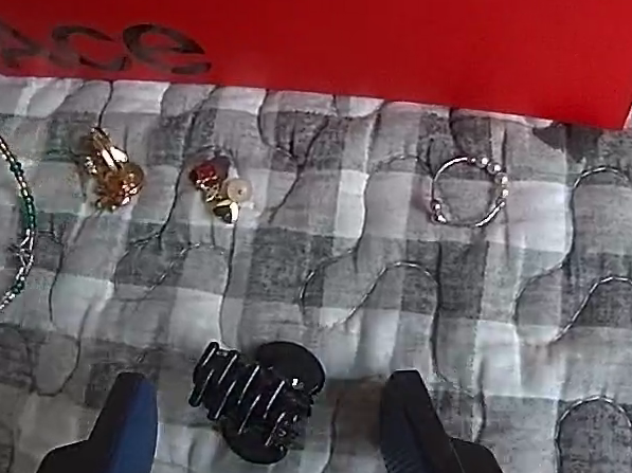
Query: The black hair clip: how wide? Answer in cm. Tell me briefly.
Result: Approximately 2.4 cm.
